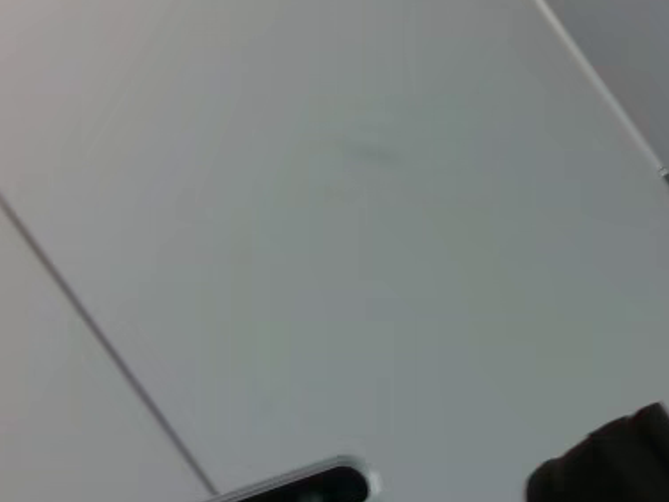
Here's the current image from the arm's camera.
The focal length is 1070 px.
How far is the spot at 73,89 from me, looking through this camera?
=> Estimated at 31.1 inches.
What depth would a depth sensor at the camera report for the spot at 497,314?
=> 30.7 inches or so.
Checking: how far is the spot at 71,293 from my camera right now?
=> Maybe 30.4 inches.
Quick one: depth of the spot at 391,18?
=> The camera is 31.7 inches from the spot at 391,18.
